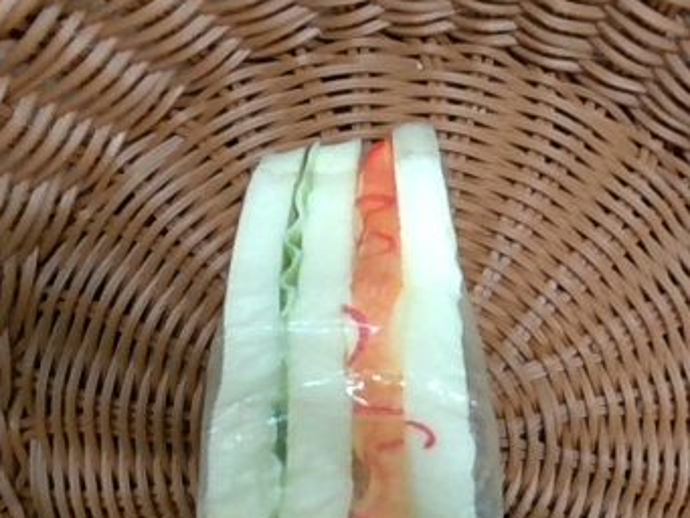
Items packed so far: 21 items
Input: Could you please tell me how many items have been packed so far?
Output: 21 items
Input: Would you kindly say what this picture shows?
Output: The picture shows a sandwich wrapped in clear plastic in a brown wicker basket.
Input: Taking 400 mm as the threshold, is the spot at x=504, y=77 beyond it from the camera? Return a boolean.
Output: false
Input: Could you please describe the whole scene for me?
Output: A sandwich in clear plastic wrap sits against a brown woven wicker surface that looks like a basket. It has three pale slices of bread, with a frilly green layer between two of them and an orange filling with red strands between the other two.
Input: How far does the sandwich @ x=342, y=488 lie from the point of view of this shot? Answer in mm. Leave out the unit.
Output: 132
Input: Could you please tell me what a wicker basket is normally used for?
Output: Holding or carrying things
